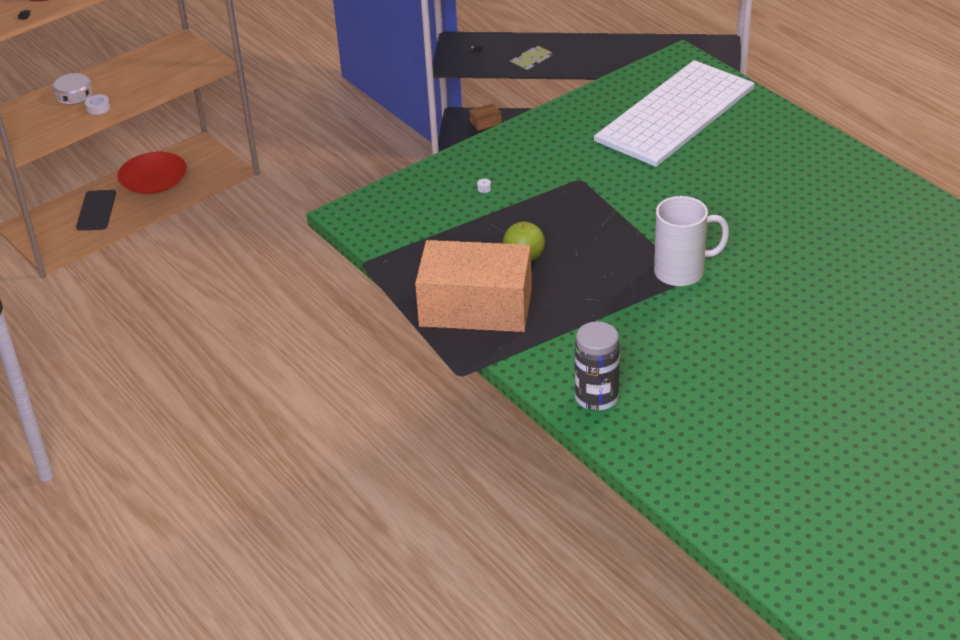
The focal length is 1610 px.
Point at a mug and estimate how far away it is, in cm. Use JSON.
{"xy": [683, 240], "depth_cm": 240.4}
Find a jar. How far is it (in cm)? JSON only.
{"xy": [597, 366], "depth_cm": 220.1}
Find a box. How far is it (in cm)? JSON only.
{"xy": [474, 285], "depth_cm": 234.9}
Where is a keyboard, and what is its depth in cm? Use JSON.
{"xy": [674, 113], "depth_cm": 279.2}
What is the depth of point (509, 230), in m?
2.50
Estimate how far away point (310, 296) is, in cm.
356.4
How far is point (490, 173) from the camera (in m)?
2.71
